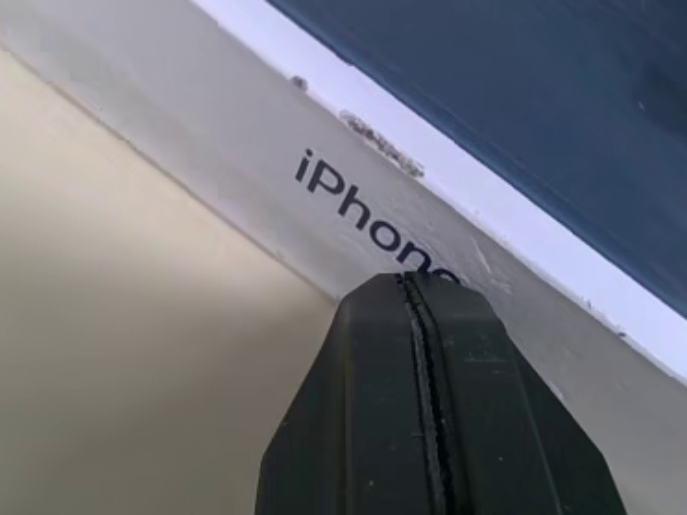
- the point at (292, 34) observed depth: 9.1 centimetres
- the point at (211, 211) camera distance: 12.6 centimetres
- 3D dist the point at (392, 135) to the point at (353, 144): 0.5 centimetres
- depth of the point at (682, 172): 10.5 centimetres
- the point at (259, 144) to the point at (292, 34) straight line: 1.6 centimetres
